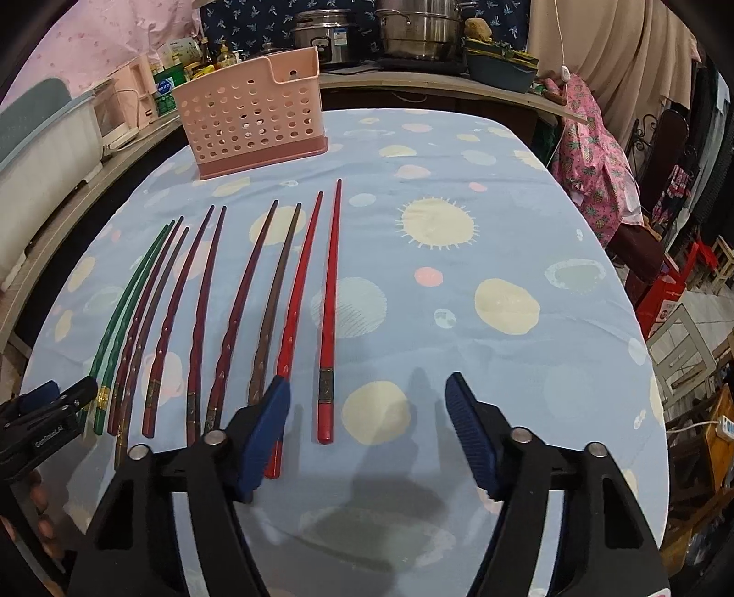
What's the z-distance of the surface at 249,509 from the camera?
0.109m

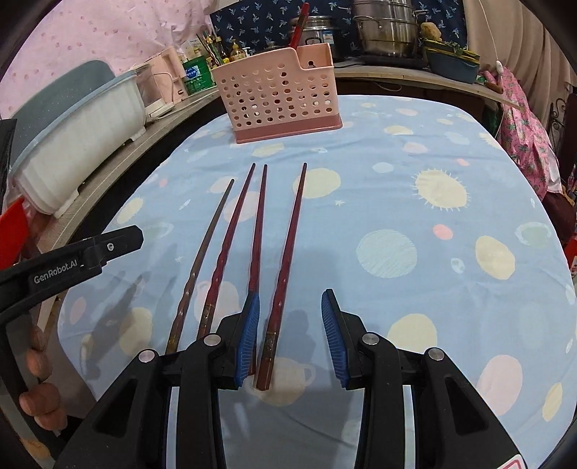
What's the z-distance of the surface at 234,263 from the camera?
0.189m

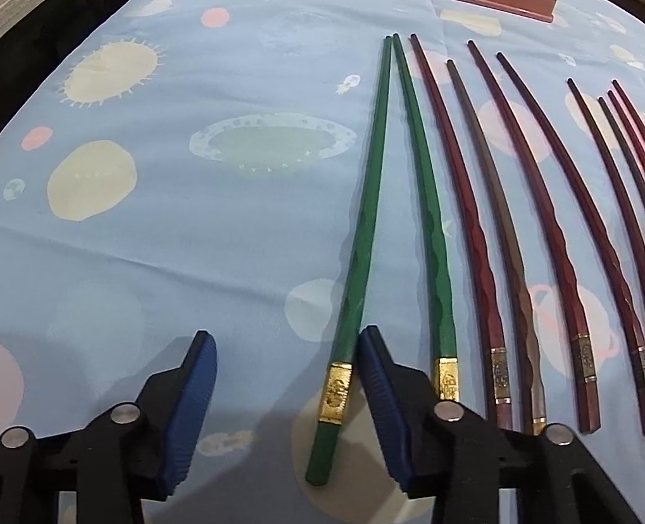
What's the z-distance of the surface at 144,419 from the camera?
0.072m

